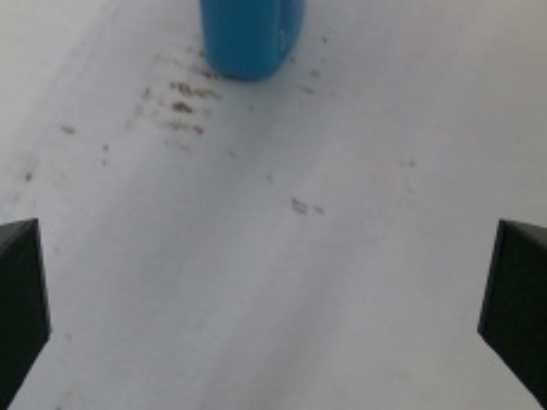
As far as I can tell, the surface at <341, 92> is 27.8 cm from the camera.
As far as I can tell, the surface at <188, 121> is 26.8 cm from the camera.
As far as I can tell, the surface at <82, 332> is 22.7 cm from the camera.
As far as I can tell, the surface at <274, 37> is 24.9 cm from the camera.
As far as I can tell, the surface at <32, 252> is 9.6 cm from the camera.
As far as I can tell, the surface at <344, 226> is 25.2 cm from the camera.
The surface at <519, 8> has a depth from the camera of 30.1 cm.
